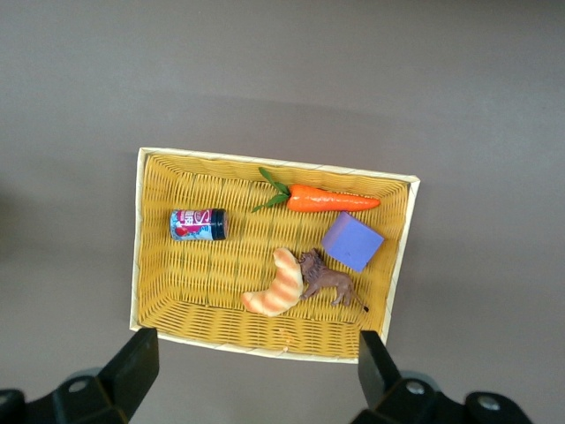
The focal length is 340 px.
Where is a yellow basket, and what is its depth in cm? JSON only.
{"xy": [189, 284], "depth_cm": 56.0}
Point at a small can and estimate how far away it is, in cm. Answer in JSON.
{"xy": [207, 224], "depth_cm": 49.4}
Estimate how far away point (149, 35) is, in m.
0.500
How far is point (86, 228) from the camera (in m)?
0.550
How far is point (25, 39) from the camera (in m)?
0.503
